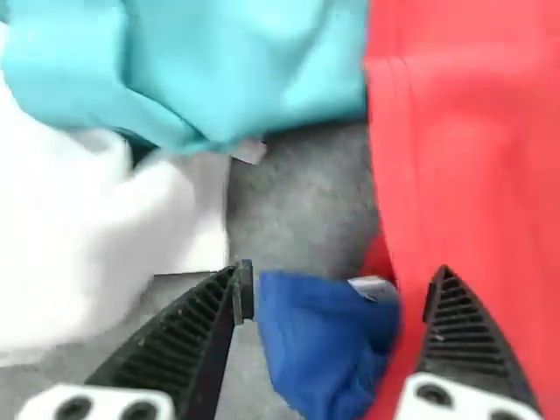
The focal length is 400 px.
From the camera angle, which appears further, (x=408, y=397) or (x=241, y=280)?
(x=241, y=280)

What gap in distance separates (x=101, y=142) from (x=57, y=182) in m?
0.02

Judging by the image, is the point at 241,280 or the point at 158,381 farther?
the point at 241,280

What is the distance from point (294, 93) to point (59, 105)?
0.08 metres

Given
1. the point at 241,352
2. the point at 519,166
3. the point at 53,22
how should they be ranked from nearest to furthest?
the point at 53,22
the point at 519,166
the point at 241,352

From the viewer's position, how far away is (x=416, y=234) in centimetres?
14.8

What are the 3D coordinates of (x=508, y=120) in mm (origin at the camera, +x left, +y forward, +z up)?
(-101, 169, 37)

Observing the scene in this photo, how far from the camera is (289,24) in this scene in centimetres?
14.7

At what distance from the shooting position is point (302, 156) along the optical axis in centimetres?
19.3

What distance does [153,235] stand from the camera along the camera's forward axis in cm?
14.1

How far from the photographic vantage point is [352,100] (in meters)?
0.17

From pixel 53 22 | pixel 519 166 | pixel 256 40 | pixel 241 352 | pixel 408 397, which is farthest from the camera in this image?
pixel 241 352

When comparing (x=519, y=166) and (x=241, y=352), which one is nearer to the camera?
(x=519, y=166)

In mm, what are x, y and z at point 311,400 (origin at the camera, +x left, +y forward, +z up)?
(-18, 174, -84)

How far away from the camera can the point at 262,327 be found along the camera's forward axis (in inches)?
7.49

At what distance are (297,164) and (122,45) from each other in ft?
0.32

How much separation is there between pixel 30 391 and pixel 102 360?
3.4cm

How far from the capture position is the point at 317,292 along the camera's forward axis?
17.8 cm

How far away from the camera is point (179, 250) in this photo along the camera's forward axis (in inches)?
7.05

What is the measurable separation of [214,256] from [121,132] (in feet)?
0.24

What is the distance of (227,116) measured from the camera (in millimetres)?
139

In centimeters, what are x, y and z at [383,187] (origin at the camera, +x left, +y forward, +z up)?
(-4.2, 14.9, 0.7)
